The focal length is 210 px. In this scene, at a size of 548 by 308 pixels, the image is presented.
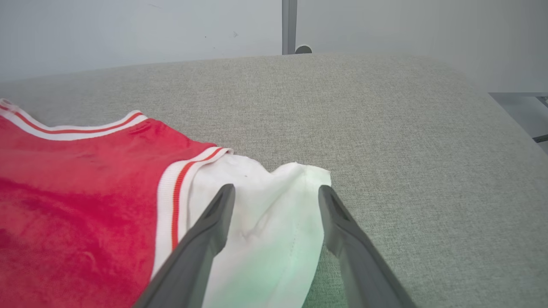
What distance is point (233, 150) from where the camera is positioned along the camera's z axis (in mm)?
174

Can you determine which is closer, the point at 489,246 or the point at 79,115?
the point at 489,246

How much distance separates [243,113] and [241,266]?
13.7cm

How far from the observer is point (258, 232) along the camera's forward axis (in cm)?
12.2

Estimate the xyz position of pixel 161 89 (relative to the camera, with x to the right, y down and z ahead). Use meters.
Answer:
(-0.126, -0.071, 0.235)

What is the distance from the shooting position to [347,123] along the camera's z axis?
201 mm

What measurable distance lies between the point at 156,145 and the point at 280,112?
0.113 metres

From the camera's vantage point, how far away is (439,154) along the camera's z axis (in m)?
0.184

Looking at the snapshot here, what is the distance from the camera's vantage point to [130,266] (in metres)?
0.116

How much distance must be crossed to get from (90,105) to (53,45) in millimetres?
386

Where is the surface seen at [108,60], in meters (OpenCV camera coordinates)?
(-0.371, -0.211, 0.462)

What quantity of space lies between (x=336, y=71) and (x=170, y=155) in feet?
0.703

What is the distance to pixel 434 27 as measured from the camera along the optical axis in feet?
1.723

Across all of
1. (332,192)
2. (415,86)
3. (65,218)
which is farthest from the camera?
(415,86)

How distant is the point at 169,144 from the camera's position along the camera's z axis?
0.167 meters

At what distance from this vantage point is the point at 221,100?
22.0cm

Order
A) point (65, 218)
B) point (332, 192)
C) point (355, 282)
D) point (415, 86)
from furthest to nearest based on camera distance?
point (415, 86), point (65, 218), point (332, 192), point (355, 282)

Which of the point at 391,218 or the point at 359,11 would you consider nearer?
the point at 391,218

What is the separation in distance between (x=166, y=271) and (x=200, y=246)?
13 mm

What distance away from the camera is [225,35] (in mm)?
447

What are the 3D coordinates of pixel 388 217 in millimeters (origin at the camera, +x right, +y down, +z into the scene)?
(79, 44, 146)

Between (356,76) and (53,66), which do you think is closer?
(356,76)

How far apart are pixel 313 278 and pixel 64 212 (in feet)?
0.529
